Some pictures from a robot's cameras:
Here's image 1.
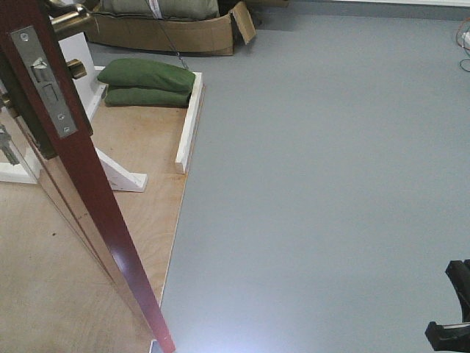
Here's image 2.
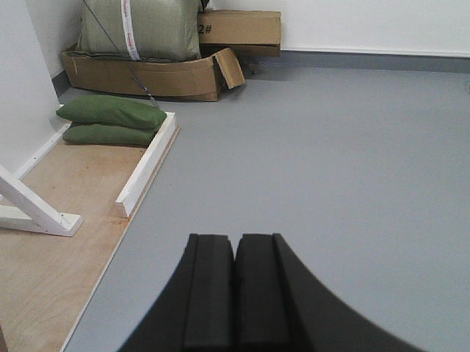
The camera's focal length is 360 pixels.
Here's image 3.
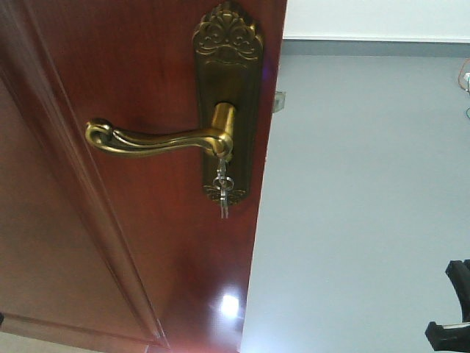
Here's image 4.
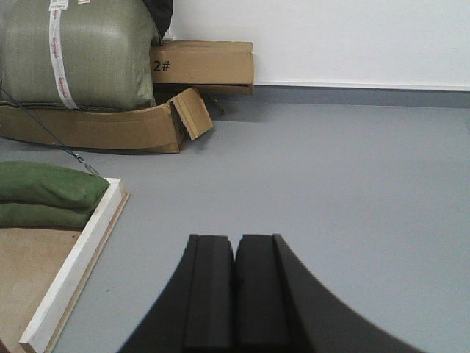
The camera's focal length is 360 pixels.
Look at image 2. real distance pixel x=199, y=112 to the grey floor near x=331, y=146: 0.74 meters
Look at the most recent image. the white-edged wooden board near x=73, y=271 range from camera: 1.11 meters
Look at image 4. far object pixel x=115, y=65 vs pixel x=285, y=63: Pixel x=285, y=63
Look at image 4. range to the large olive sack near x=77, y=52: 1.47 meters
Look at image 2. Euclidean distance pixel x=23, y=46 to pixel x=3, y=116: 0.31 meters
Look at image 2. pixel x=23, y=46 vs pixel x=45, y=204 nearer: Pixel x=45, y=204
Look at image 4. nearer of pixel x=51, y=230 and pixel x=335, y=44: Pixel x=51, y=230
